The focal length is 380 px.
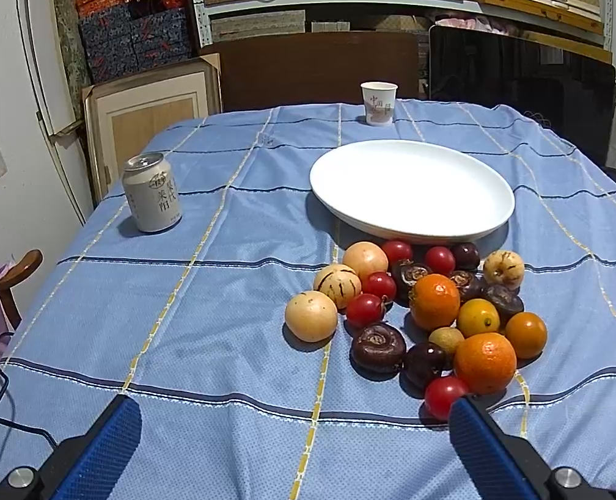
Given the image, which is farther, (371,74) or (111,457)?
(371,74)

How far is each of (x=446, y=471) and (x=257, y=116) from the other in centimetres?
78.8

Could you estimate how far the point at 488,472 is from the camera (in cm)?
7.4

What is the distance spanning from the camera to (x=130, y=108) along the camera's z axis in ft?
4.705

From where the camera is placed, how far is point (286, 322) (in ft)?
0.975

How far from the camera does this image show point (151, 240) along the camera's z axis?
0.438 m

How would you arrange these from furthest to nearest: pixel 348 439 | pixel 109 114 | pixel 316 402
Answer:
pixel 109 114
pixel 316 402
pixel 348 439

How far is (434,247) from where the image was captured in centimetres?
35.6

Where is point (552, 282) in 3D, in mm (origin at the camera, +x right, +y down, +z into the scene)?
(258, 26, 337)

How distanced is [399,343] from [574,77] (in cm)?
175.8

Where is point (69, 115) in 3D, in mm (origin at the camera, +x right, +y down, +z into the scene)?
(-1070, -654, 1391)

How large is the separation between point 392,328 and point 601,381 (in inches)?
7.42

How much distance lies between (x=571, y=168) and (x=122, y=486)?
30.46 inches

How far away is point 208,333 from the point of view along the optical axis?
12.19 inches

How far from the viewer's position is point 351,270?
1.082 ft

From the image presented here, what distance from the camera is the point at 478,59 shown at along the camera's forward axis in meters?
1.288

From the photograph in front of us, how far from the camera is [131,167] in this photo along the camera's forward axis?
41.4cm

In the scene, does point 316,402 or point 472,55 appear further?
point 472,55

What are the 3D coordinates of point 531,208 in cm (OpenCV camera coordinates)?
(30.6, -6.5, 44.9)

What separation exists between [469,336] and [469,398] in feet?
0.615

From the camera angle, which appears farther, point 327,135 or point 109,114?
point 109,114

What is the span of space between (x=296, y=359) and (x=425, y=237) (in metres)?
0.173

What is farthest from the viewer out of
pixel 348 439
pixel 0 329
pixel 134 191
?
pixel 0 329
